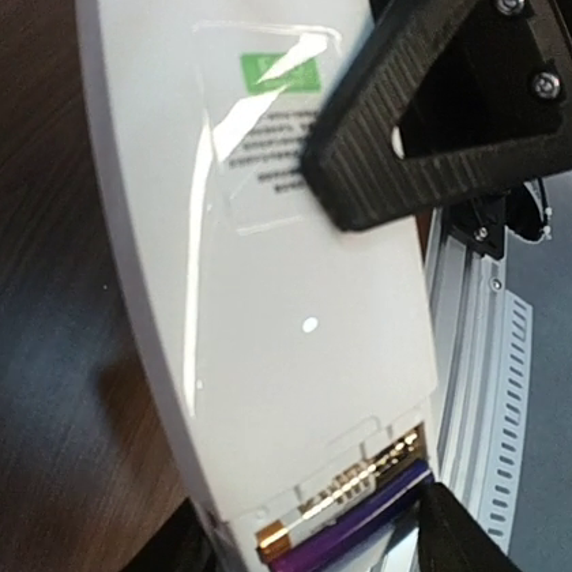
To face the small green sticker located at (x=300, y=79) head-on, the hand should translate 0.4 cm to the left and 8.5 cm up.
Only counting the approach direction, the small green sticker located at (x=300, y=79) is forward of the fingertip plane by 1.1 cm.
